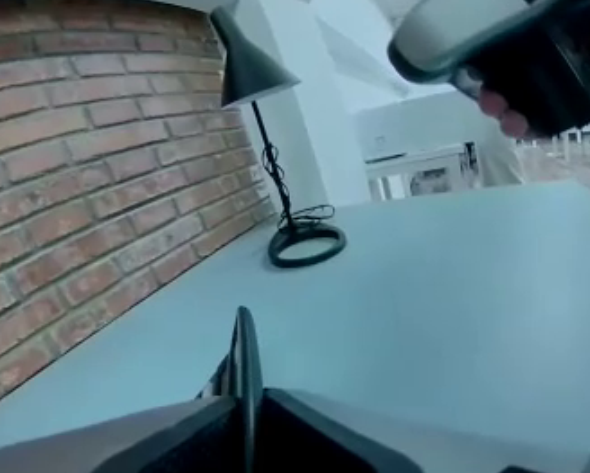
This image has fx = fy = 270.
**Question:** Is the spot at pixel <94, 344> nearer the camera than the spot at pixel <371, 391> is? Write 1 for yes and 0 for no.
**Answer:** 0

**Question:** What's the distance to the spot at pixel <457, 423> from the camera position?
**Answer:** 0.144 meters.

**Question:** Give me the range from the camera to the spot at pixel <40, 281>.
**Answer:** 0.308 meters.

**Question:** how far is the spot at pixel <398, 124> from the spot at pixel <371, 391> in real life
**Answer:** 1.264 meters.

